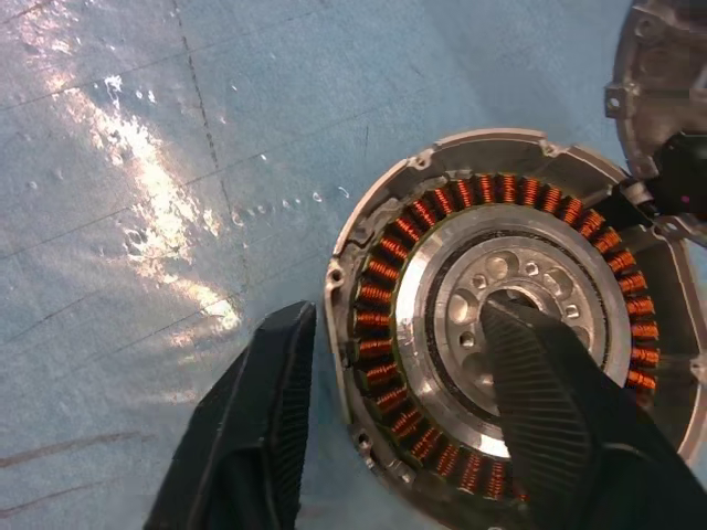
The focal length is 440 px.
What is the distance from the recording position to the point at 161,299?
4.50 inches

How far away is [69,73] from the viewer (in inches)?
4.81

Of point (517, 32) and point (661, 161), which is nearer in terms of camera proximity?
point (661, 161)

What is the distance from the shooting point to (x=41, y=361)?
0.10 metres

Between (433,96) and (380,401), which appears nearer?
(380,401)

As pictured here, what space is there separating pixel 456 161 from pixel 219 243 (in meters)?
0.07

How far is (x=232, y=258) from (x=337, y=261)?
32 millimetres

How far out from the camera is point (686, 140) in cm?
9.8

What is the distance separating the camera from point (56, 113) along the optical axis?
11.9cm

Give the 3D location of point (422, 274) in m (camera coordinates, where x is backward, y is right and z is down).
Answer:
(-0.107, 0.018, 0.002)

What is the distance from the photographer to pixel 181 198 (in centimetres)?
12.1

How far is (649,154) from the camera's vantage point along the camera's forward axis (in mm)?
106

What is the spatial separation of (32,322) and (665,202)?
0.523ft

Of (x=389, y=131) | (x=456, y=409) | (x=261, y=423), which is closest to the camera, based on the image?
(x=261, y=423)

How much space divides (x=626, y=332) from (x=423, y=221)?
0.06 metres

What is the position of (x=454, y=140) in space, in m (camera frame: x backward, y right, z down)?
(-0.113, 0.027, -0.033)

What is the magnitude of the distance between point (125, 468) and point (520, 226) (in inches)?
4.50

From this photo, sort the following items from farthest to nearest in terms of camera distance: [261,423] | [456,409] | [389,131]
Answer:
[389,131] → [456,409] → [261,423]

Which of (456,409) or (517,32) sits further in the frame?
(517,32)

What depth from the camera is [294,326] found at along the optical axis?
0.09 m

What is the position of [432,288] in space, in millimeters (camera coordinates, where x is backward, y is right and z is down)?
(-106, 20, 5)

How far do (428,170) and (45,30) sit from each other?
0.382 feet

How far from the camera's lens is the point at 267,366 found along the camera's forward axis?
73mm
